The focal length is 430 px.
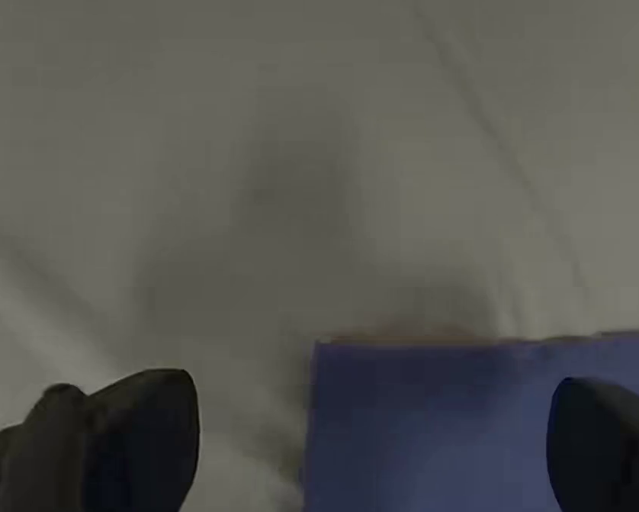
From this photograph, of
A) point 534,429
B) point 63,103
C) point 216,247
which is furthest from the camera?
point 63,103

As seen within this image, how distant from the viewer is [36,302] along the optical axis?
16.9 centimetres

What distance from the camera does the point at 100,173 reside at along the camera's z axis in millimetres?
192

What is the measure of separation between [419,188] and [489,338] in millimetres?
71

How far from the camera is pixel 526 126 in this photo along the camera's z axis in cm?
19.5

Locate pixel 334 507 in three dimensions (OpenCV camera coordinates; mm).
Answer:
(3, 89, 138)

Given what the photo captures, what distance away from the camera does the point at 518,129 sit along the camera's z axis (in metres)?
0.194

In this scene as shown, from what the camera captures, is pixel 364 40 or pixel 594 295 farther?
pixel 364 40

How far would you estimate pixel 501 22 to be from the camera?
8.98 inches

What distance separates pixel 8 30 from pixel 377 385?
0.345 m

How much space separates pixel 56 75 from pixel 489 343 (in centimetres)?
27.5

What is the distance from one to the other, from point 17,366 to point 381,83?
0.722ft

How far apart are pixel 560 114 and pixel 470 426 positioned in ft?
0.545

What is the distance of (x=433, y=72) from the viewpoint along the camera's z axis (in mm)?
211

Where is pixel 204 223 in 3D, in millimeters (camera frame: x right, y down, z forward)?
(-49, -13, 180)

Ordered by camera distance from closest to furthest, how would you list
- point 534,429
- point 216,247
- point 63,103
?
point 534,429, point 216,247, point 63,103

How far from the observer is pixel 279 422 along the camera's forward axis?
0.493 feet

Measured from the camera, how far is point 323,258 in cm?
17.3

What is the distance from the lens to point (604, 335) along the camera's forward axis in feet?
0.505

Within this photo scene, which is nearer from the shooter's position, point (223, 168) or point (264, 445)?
point (264, 445)

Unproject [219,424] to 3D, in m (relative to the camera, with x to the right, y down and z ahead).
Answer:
(-0.037, 0.062, 0.151)

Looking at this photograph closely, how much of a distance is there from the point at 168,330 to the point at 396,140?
0.130 metres

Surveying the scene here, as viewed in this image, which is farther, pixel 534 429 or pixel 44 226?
pixel 44 226
